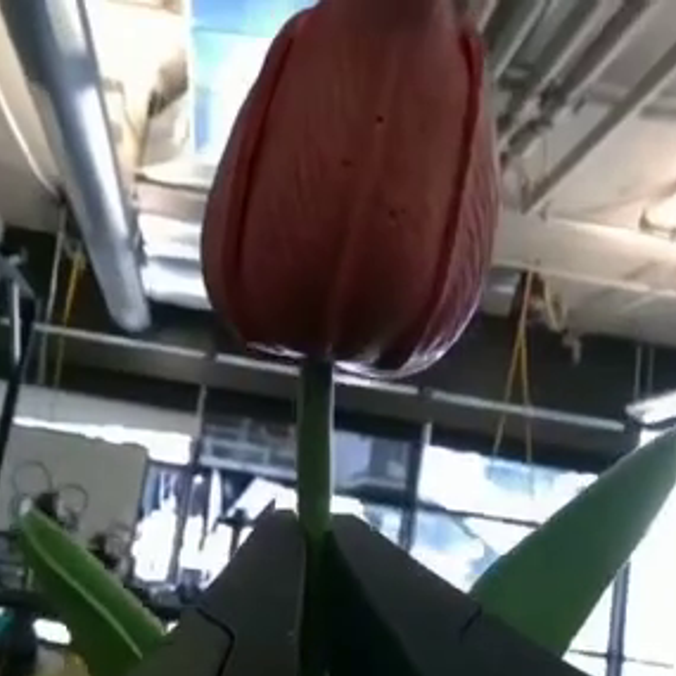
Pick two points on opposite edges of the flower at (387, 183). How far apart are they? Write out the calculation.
Actual size ≈ 3.8 cm
Opposite edges: (224, 154), (499, 204)
Size in the image = sqrt((499 - 224)^2 + (204 - 154)^2) = 280 px
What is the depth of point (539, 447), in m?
4.459
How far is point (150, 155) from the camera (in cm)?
329.1
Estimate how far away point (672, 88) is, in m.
2.666
